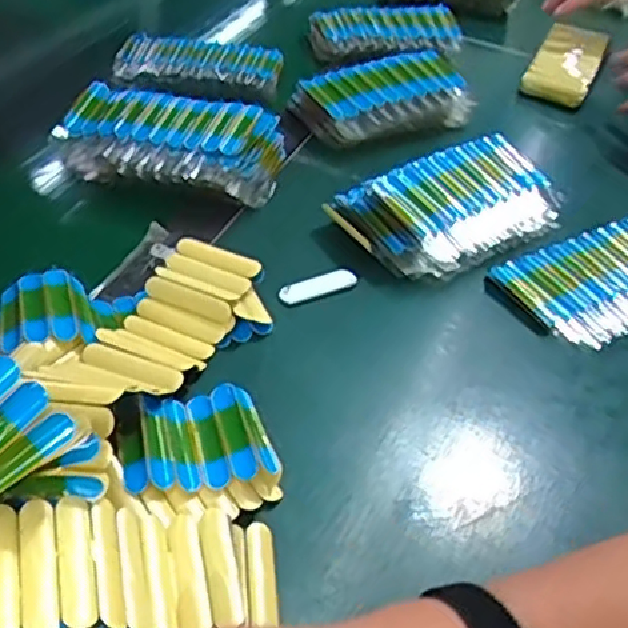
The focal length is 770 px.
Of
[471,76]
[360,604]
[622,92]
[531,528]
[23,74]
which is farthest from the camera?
[23,74]

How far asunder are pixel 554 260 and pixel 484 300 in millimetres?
74

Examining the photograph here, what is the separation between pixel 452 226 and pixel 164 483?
0.975 feet

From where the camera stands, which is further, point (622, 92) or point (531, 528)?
point (622, 92)

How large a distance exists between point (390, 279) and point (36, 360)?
0.850 ft

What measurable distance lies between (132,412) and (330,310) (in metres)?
0.18

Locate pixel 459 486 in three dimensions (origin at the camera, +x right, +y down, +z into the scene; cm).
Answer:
(8.3, 9.9, 44.7)

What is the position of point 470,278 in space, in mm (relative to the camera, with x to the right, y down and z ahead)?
(117, -27, 586)

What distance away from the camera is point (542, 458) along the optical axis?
46.8cm

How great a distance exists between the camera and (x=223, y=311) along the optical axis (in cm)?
50.1

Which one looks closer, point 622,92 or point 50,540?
point 50,540

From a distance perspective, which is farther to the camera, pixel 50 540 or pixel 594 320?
pixel 594 320

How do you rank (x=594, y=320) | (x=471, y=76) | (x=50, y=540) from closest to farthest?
1. (x=50, y=540)
2. (x=594, y=320)
3. (x=471, y=76)

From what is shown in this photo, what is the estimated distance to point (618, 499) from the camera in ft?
1.50

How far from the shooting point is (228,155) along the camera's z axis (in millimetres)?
579

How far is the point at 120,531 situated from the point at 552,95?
0.66 meters

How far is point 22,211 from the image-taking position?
1.52 metres

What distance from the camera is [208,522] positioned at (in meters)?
0.39

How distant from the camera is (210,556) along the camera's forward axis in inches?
14.77

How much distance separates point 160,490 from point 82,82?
111.9 centimetres

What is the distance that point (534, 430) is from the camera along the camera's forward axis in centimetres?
48.6

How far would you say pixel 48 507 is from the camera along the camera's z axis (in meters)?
0.35

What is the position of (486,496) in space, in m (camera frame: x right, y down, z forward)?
(0.098, 0.104, 0.443)
